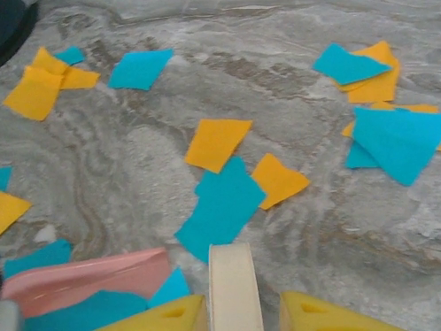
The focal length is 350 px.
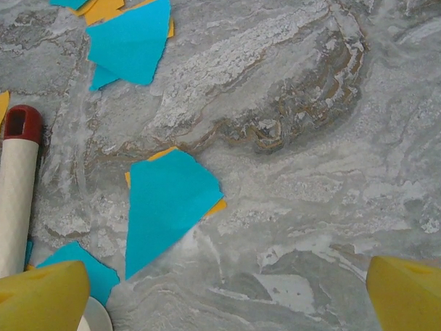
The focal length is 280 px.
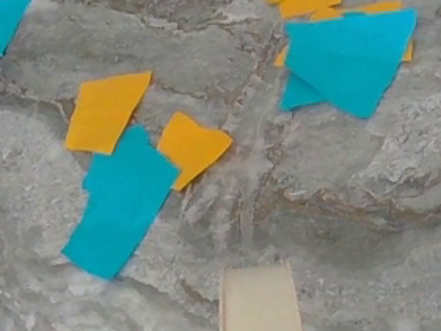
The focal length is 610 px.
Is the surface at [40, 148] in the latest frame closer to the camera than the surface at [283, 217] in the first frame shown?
no
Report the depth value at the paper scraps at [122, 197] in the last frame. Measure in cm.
36.3 centimetres
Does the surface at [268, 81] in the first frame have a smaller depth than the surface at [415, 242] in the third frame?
no
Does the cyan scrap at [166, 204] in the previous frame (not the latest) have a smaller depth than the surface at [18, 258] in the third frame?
yes
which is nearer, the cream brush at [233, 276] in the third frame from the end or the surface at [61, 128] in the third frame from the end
the cream brush at [233, 276] in the third frame from the end
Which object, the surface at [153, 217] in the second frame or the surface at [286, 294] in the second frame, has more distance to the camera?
the surface at [153, 217] in the second frame
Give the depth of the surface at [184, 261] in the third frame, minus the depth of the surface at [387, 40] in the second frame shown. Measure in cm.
14.8 centimetres
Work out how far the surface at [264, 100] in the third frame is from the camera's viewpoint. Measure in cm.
36.5 centimetres
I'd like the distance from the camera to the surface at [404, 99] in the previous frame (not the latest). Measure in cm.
17.4 centimetres
